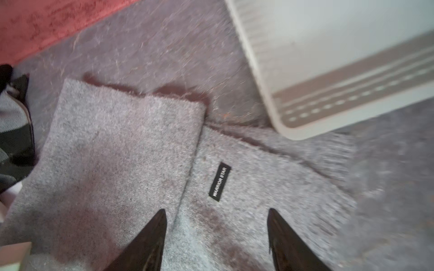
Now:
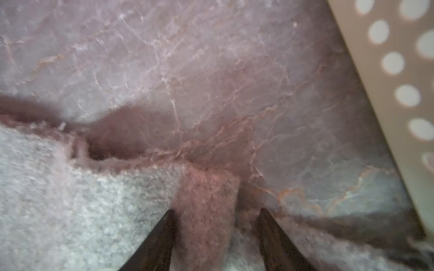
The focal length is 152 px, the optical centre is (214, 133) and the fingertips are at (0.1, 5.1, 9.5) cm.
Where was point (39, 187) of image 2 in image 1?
[133, 112]
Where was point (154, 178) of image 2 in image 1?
[172, 103]
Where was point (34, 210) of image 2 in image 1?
[132, 120]
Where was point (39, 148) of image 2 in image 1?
[132, 100]
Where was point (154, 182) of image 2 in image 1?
[172, 105]
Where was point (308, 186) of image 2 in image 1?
[234, 111]
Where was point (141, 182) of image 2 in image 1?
[167, 103]
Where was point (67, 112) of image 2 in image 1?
[141, 89]
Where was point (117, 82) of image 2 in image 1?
[163, 76]
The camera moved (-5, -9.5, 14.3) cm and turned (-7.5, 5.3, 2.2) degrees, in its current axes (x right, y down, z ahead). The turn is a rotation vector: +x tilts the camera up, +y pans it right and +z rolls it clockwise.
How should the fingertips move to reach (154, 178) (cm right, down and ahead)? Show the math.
Match in image 1: (172, 103)
Lens distortion: small, but non-square pixels can throw off triangulation
Depth ~ 9.4 cm
Right of the camera ~ -3.7 cm
Down from the camera ~ 2.6 cm
Offset = (right, down, depth) - fingertips = (-3.7, 2.6, 9.4) - (0.1, 5.1, 9.5) = (-3.8, -2.5, -0.1) cm
Is that point where the fingertips would close? no
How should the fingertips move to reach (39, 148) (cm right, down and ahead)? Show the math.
Match in image 1: (132, 100)
Lens distortion: small, but non-square pixels can throw off triangulation
Depth ~ 11.5 cm
Right of the camera = (x - centre x) * depth / focal length = (39 - 214) * 11.5 / 152 = -13.2 cm
Down from the camera = (y - centre y) * depth / focal length = (148 - 133) * 11.5 / 152 = 1.1 cm
Offset = (right, down, depth) - fingertips = (-13.2, 1.1, 11.5) - (0.1, 5.1, 9.5) = (-13.3, -4.0, 2.0) cm
Is that point where the fingertips would close? no
